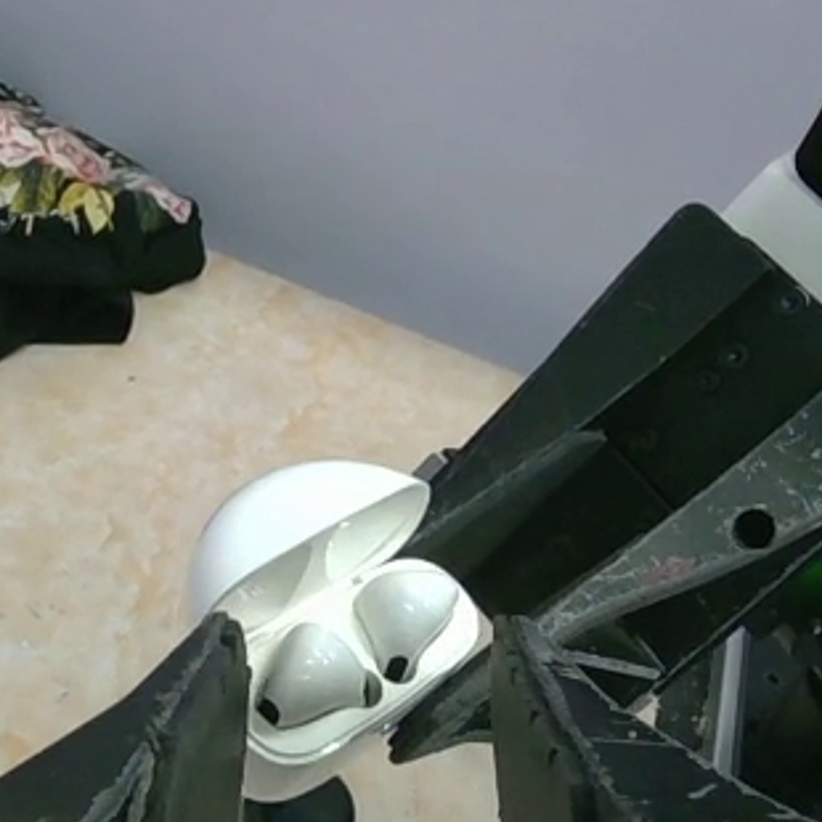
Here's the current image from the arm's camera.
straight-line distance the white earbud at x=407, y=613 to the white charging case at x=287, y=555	21mm
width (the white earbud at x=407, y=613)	13mm
